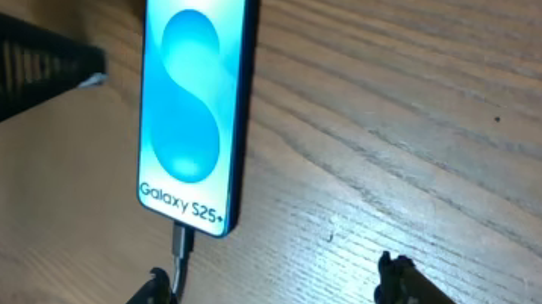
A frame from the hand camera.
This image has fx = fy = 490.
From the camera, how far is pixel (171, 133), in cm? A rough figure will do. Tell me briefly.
From the viewpoint of this photo, pixel (171, 133) is 30 cm away.

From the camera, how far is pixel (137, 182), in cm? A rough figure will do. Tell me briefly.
From the viewpoint of this photo, pixel (137, 182) is 33 cm away.

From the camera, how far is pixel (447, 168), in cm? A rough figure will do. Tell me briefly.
From the viewpoint of this photo, pixel (447, 168) is 22 cm away.

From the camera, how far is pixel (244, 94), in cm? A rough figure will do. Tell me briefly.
From the viewpoint of this photo, pixel (244, 94) is 27 cm away.

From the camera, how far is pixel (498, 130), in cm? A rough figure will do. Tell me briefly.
From the viewpoint of this photo, pixel (498, 130) is 21 cm away.

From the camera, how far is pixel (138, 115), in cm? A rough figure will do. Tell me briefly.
From the viewpoint of this photo, pixel (138, 115) is 32 cm away.

